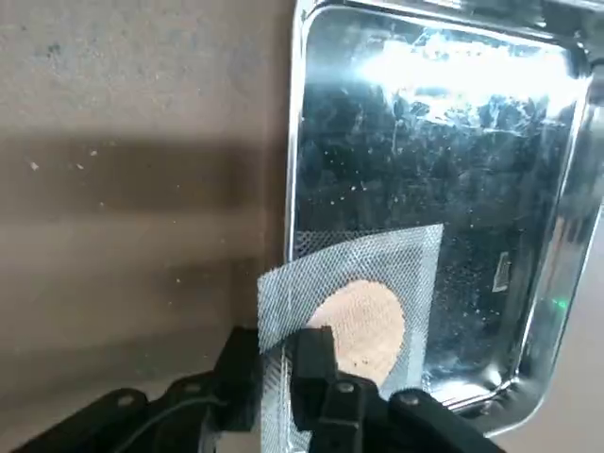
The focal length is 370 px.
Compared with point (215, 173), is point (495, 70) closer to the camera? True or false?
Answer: False
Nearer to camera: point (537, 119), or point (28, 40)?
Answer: Point (28, 40)
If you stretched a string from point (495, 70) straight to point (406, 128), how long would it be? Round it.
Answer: 6 cm
